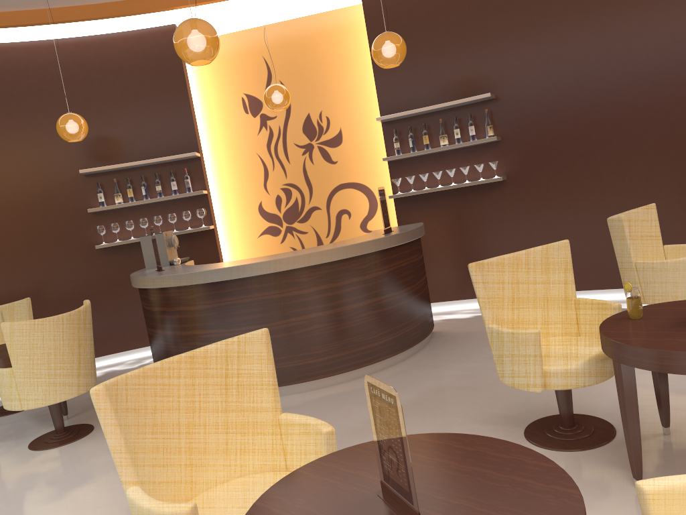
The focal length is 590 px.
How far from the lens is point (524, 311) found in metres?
3.52

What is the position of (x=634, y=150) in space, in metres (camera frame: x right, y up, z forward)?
(2.81, 1.03, 5.72)

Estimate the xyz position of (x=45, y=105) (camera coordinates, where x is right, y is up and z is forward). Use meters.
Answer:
(-3.40, 1.73, 6.78)

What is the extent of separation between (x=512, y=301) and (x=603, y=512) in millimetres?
1296

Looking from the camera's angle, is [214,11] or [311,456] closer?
[311,456]

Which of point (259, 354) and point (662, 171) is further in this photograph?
point (662, 171)

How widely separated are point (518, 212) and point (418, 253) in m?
1.55

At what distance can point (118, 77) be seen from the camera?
6945 millimetres

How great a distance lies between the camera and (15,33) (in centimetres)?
660

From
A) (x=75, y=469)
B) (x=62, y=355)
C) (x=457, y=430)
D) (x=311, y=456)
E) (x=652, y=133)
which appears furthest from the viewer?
(x=652, y=133)

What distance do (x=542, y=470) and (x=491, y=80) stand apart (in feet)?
17.8

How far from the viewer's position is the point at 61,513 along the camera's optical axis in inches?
132

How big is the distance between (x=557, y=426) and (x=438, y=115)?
4.12 meters

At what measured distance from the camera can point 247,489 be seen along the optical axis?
223 centimetres

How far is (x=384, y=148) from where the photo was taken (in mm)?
7559

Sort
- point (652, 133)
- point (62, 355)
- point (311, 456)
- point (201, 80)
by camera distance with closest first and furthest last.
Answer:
point (311, 456), point (62, 355), point (652, 133), point (201, 80)

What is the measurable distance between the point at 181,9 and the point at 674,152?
212 inches

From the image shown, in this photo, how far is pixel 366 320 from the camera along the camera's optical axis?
487 centimetres

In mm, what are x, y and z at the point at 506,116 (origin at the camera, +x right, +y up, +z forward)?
(1734, 1493, 6288)

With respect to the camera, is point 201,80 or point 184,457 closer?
point 184,457

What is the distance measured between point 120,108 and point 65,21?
1045mm

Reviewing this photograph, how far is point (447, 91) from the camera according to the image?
21.3 ft

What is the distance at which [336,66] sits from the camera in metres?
7.51
